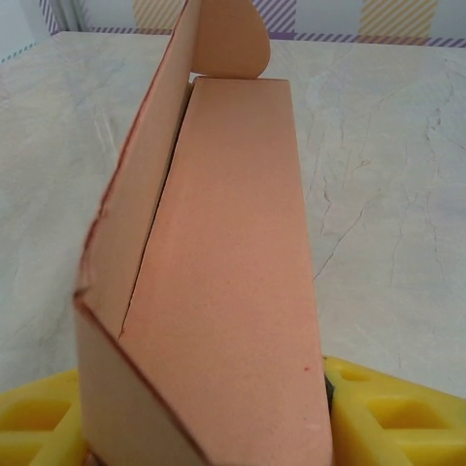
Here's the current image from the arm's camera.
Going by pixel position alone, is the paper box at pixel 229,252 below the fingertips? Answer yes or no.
No.
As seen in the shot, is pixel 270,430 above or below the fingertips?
Below.
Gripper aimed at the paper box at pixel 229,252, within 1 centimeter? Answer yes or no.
No.
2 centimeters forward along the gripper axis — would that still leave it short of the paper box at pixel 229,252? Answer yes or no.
No.
